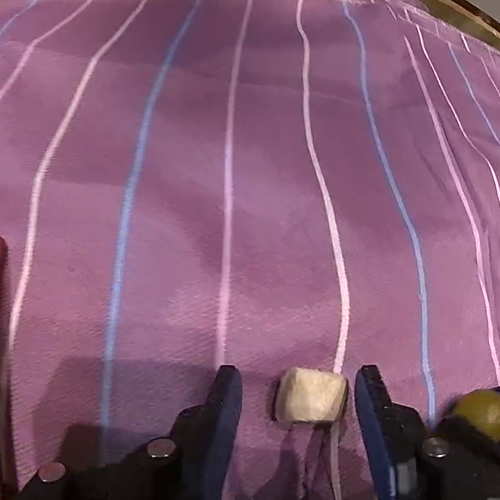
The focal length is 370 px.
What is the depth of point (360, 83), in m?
0.221
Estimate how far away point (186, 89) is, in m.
0.178
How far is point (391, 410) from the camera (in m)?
0.092
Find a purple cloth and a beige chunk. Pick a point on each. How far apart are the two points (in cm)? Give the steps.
Purple cloth: pixel (217, 153), depth ≈ 16.6 cm
Beige chunk: pixel (308, 394), depth ≈ 11.4 cm
Difference in the image plane ≈ 10.4 cm
Depth difference = 16.6 - 11.4 = 5.2 cm
Straight-line distance = sqrt(difference in the image plane^2 + depth difference^2) = sqrt(10.4^2 + 5.2^2) = 11.6 cm
